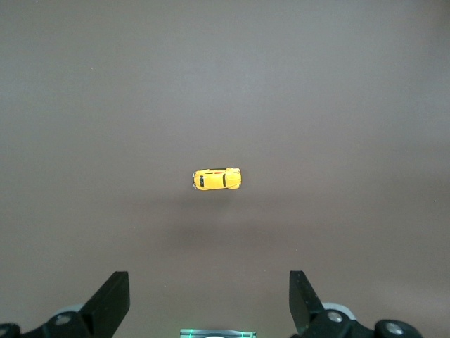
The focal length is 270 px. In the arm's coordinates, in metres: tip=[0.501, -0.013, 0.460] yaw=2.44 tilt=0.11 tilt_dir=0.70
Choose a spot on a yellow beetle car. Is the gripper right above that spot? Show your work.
Yellow beetle car: pixel (207, 179)
Going straight down, the gripper lands at: (226, 159)
Offset right in the image ≈ -0.042 m
Offset up in the image ≈ -0.037 m
Image right, in the arm's axes = (cos(yaw), sin(yaw)) = (cos(2.44), sin(2.44)) = (-0.764, 0.645)
Image up, in the arm's axes = (-sin(yaw), cos(yaw)) = (-0.645, -0.764)
Move = offset right × image right + offset up × image up = -0.042 × (-0.764, 0.645) + (-0.037) × (-0.645, -0.764) = (0.056, 0.001) m
Goal = tip + move = (0.501, -0.013) + (0.056, 0.001) = (0.557, -0.012) m
Distance to move = √(0.056² + 0.001²) = 0.056 m
Lined up (within 0.02 m)? 0.056 ≥ 0.02, so no
